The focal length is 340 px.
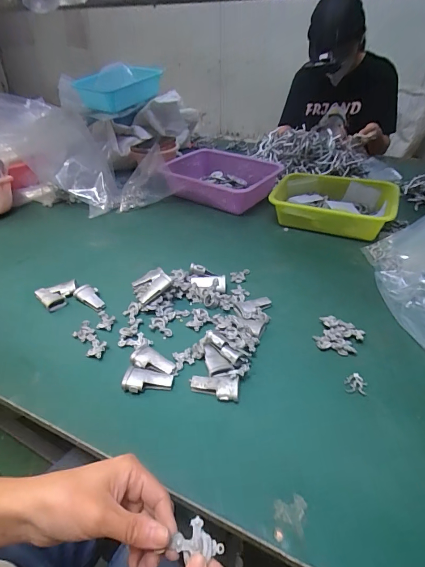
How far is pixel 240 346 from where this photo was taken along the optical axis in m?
0.485

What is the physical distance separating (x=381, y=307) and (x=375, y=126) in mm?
753

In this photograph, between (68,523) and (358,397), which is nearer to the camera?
(68,523)

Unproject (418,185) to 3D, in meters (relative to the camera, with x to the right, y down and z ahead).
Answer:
(0.526, -0.251, 0.875)

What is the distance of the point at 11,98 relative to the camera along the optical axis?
99.1cm

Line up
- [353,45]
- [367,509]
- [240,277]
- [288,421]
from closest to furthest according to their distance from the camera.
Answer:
[367,509] < [288,421] < [240,277] < [353,45]

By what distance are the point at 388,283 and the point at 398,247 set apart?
0.110m

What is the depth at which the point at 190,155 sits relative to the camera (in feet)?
3.338

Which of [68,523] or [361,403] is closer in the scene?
[68,523]

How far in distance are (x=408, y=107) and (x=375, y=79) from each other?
0.497 metres

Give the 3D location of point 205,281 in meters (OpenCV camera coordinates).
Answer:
(-0.013, -0.004, 0.620)

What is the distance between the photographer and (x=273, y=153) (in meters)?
1.025

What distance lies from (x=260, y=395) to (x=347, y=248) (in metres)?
0.423

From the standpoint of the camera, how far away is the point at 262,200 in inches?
34.44

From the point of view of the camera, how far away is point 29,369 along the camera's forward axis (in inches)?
19.86

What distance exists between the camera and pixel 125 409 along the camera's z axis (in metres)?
0.444

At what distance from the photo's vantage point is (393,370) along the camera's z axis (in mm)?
469

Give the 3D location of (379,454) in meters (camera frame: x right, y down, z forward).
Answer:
(0.185, 0.190, 0.379)

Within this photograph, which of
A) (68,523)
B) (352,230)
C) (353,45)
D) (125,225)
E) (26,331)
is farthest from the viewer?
(353,45)

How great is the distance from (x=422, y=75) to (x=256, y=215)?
1315 millimetres

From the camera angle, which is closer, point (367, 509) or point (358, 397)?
point (367, 509)

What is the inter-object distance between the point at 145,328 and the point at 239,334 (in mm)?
153

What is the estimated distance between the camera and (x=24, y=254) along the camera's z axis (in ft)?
2.527
